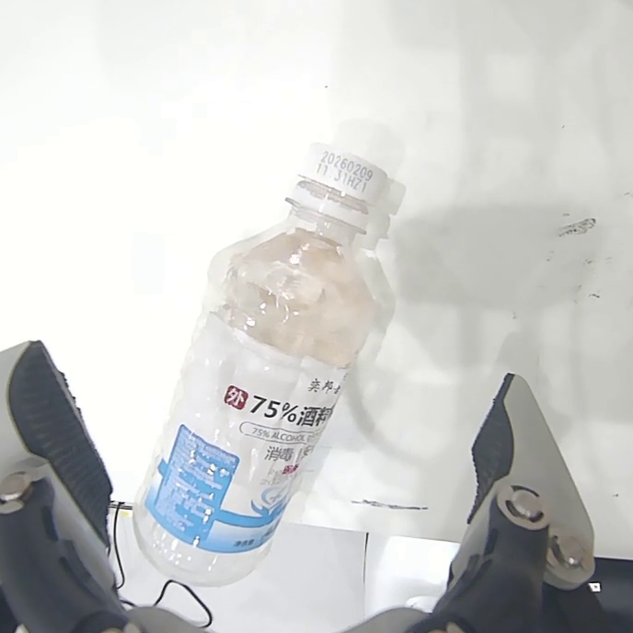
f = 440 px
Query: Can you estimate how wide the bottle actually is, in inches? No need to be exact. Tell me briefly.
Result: From the image, the width of the bottle is estimated at 2 in.
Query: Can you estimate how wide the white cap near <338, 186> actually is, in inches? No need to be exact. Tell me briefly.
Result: From the image, the width of the white cap near <338, 186> is estimated at 1 in.
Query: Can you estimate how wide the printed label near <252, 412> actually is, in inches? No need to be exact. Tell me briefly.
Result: From the image, the width of the printed label near <252, 412> is estimated at 2 in.
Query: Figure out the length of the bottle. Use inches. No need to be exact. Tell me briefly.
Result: The longest visible dimension of the bottle is 7 in.
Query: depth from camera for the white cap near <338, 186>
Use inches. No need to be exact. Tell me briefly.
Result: From the lens, the white cap near <338, 186> is about 5 in away.
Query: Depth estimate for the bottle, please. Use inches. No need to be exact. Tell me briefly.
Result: From where the picture was taken, the bottle is about 6 in away.
